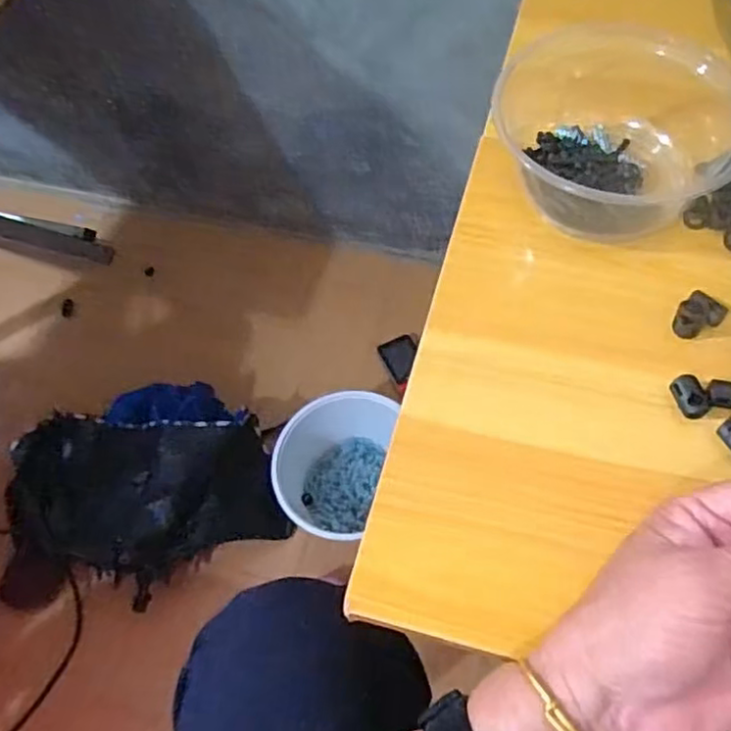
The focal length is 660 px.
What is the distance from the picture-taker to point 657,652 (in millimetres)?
222

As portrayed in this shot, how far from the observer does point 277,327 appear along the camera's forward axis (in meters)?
1.007

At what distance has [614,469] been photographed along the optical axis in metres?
0.310

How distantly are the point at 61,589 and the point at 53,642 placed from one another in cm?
5.6

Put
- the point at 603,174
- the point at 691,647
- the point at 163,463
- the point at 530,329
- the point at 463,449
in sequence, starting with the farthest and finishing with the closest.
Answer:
the point at 163,463 > the point at 603,174 > the point at 530,329 > the point at 463,449 > the point at 691,647

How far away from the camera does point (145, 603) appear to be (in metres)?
0.782

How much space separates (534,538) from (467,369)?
0.087m

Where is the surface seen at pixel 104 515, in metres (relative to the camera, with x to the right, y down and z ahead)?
(-0.297, 0.170, 0.790)

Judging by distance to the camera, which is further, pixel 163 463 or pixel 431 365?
pixel 163 463

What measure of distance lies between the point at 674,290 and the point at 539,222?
0.084 meters

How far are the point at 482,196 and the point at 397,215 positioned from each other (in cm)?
59.0

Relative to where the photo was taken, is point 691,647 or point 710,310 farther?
point 710,310

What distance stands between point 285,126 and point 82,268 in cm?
40.7

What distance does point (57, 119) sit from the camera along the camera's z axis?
1.135m

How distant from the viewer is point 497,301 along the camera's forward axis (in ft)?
1.170

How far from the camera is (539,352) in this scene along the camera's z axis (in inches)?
13.35

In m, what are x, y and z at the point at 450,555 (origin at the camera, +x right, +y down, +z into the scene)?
(0.037, 0.081, 0.289)

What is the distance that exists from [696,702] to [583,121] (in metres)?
0.328

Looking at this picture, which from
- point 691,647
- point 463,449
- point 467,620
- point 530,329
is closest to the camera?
point 691,647

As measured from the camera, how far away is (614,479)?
1.010 ft

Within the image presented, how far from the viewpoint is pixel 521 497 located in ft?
0.994

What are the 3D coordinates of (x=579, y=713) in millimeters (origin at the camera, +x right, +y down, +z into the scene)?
(74, 118, 230)
